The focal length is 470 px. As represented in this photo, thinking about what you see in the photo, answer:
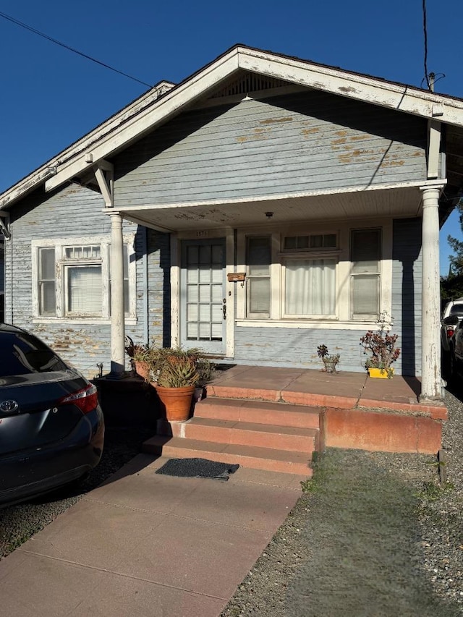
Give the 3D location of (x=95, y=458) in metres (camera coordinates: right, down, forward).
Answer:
(-1.09, 1.20, 3.73)

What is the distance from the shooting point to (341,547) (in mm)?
3250

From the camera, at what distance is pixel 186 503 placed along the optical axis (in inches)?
156

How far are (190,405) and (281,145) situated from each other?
3451 millimetres

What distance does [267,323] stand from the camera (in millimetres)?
7820

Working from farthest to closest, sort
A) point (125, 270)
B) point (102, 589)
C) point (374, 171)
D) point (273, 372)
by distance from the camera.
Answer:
point (125, 270) → point (273, 372) → point (374, 171) → point (102, 589)

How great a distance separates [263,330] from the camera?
7.86 meters

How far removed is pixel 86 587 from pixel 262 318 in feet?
18.1

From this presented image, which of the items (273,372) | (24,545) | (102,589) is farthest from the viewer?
(273,372)

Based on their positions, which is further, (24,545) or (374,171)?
(374,171)

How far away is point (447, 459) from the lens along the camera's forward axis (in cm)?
491

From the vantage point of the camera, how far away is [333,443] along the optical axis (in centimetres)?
530

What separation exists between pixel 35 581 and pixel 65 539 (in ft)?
1.67

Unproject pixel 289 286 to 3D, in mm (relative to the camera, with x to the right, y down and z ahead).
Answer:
(986, -380, 7902)

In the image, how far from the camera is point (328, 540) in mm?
3348

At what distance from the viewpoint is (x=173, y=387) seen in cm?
543

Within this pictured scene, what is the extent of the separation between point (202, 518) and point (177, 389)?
1.88m

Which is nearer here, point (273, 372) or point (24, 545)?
point (24, 545)

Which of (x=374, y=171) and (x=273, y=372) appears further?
(x=273, y=372)

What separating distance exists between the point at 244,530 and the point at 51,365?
2.01m

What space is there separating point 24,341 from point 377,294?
5.28m

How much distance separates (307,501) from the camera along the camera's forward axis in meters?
3.97

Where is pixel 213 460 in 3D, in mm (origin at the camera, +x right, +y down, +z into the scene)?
(-185, 1584, 4867)
